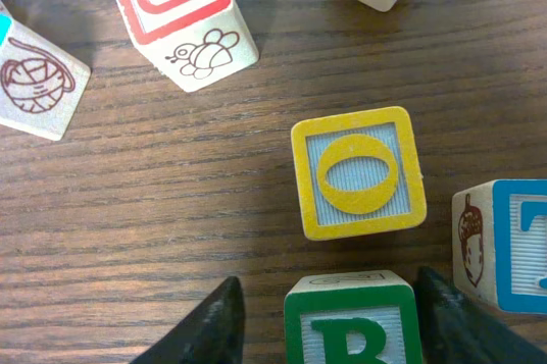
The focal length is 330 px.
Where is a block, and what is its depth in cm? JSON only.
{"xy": [350, 311], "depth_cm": 7.6}
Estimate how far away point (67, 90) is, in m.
0.115
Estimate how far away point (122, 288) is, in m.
0.110
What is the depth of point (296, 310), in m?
0.077
